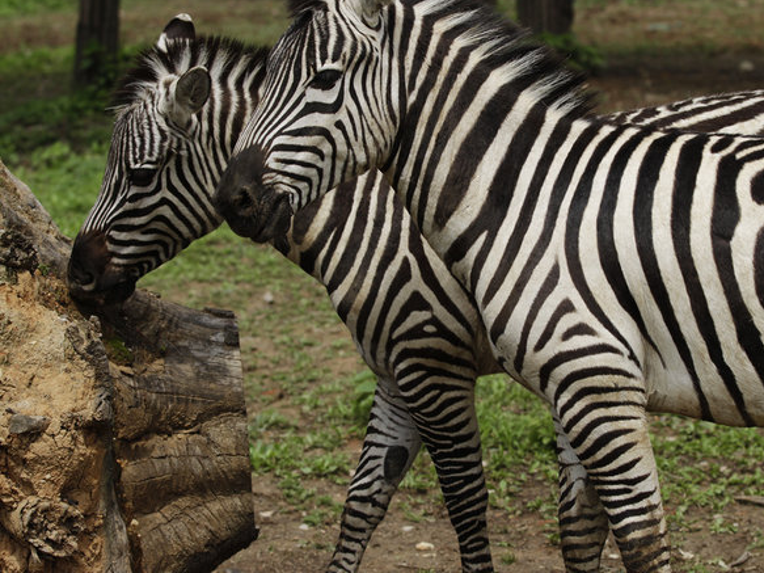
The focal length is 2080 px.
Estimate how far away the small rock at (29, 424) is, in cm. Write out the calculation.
Opposite edges: (8, 423), (48, 426)
Physical size ≈ 12.9 cm
Size in the image = √((48 - 8)² + (426 - 423)²) = 40 px
Depth = focal length × physical size / size in the image = 2080 × 12.9 / 40 = 670.8 cm
